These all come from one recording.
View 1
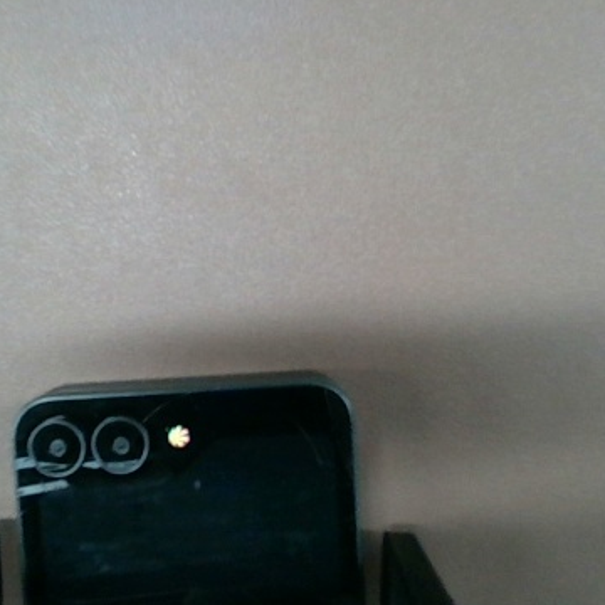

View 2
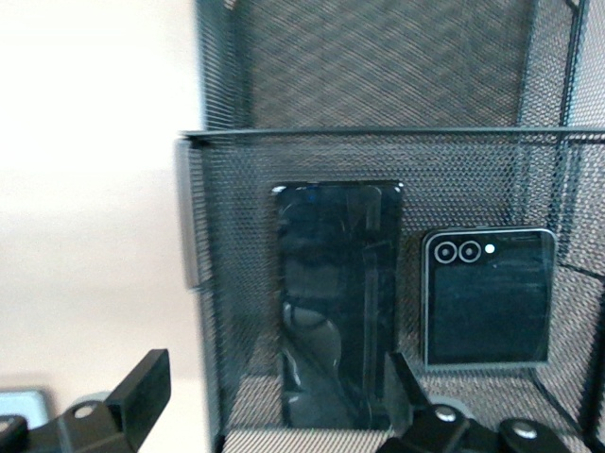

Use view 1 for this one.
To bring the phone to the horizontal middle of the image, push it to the right.
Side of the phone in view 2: right.
